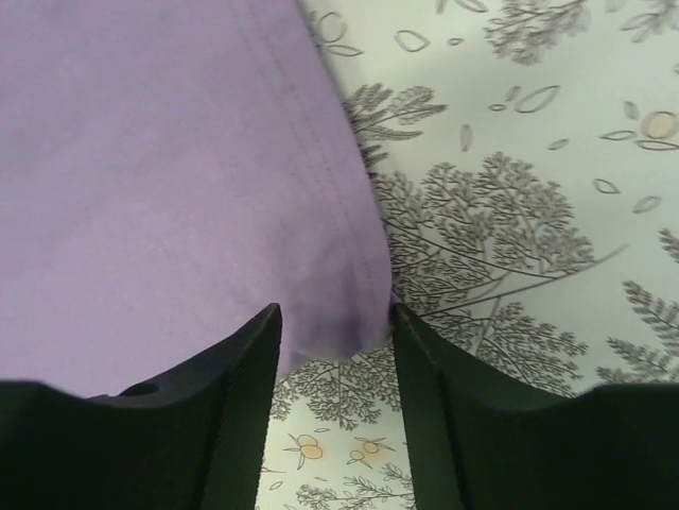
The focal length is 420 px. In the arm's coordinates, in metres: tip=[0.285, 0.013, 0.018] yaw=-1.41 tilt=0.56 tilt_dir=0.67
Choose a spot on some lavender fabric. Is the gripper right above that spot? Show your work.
Lavender fabric: at (185, 186)
Going straight down, the gripper lands at: (341, 305)
Error right in the image ≈ -0.061 m
Error up in the image ≈ 0.040 m
Image right, in the arm's axes = (cos(yaw), sin(yaw)) = (cos(-1.41), sin(-1.41)) = (0.160, -0.987)
Image up, in the arm's axes = (-sin(yaw), cos(yaw)) = (0.987, 0.160)
Move = error right · image right + error up · image up = -0.061 · (0.160, -0.987) + 0.040 · (0.987, 0.160) = (0.030, 0.067) m
Target = tip + move = (0.285, 0.013) + (0.030, 0.067) = (0.315, 0.080) m
Distance to move = √(0.030² + 0.067²) = 0.073 m
Lined up (within 0.02 m)? 0.073 ≥ 0.02, so no
